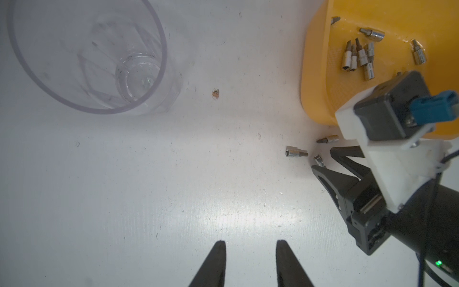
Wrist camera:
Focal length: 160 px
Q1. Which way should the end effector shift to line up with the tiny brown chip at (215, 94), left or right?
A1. left

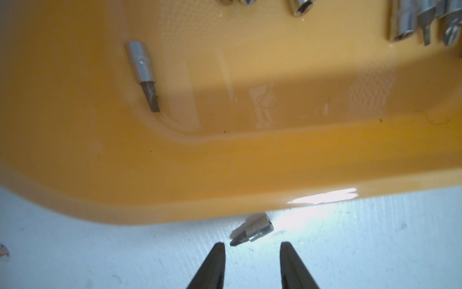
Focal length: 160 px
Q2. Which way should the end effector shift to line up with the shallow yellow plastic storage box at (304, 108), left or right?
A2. right

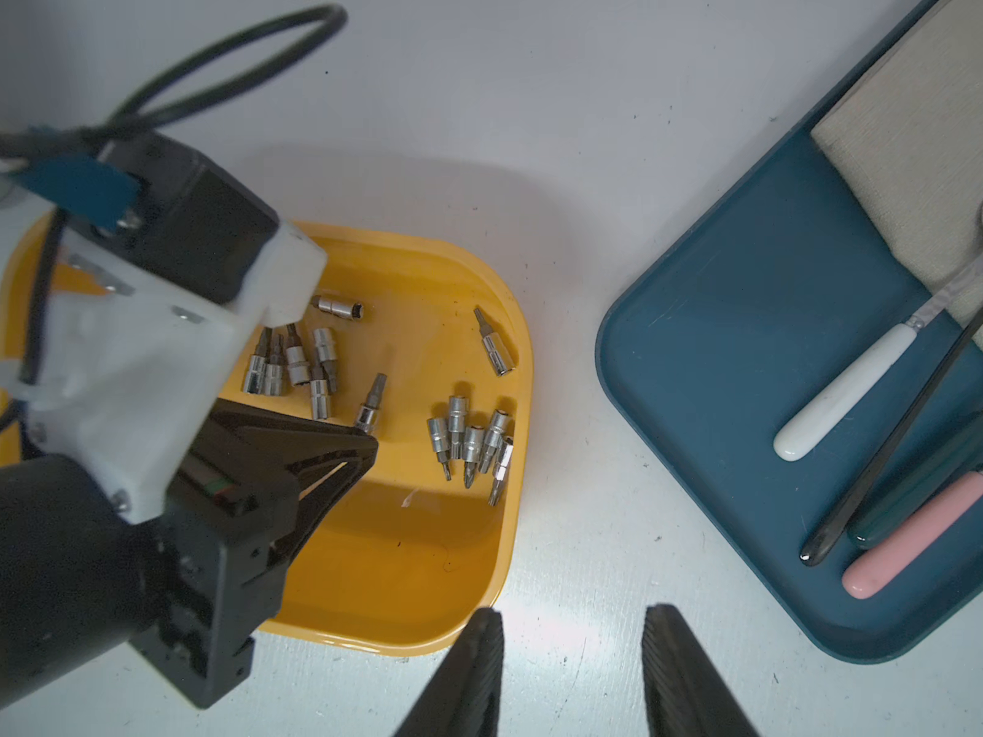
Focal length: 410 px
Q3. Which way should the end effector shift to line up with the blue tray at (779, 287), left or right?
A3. right

